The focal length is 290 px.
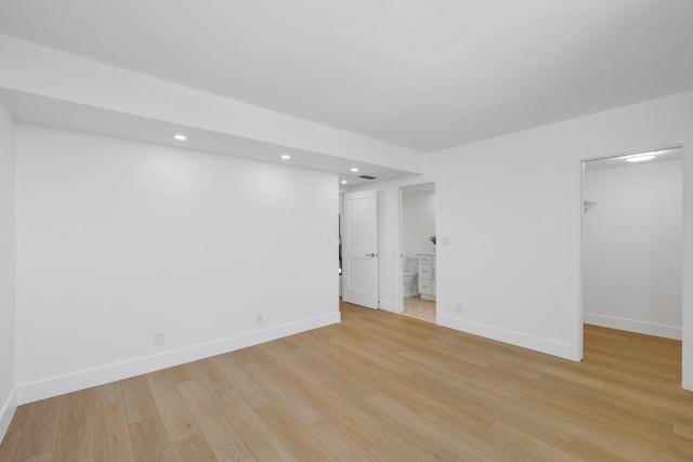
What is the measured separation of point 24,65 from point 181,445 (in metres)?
2.69

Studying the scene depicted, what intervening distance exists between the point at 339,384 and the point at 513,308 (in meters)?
2.40

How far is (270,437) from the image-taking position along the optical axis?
2.02 m

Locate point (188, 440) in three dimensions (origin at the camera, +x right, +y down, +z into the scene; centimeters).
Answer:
(-107, 143, 199)

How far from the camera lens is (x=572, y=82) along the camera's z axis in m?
2.43

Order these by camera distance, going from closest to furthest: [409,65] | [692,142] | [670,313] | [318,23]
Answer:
1. [318,23]
2. [409,65]
3. [692,142]
4. [670,313]

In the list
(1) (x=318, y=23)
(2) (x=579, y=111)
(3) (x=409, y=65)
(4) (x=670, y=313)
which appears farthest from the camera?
(4) (x=670, y=313)

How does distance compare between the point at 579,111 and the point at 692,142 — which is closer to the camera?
the point at 692,142

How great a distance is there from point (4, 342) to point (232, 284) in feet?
5.91

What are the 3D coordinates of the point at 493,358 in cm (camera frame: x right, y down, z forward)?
(163, 142, 325)

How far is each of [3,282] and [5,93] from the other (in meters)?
1.31

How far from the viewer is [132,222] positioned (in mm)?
2891

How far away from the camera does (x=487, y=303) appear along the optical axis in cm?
390

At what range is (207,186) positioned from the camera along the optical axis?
337 centimetres

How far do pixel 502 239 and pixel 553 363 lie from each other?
147 cm

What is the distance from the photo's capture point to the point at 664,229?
3965 mm

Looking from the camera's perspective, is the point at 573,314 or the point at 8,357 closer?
the point at 8,357

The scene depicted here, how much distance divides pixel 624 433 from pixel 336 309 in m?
3.30

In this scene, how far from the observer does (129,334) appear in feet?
9.43

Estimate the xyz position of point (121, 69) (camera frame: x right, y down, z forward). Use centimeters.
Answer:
(-170, -122, 222)

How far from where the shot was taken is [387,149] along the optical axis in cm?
411

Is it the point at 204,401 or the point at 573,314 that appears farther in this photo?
the point at 573,314

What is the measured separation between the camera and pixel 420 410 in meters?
2.31
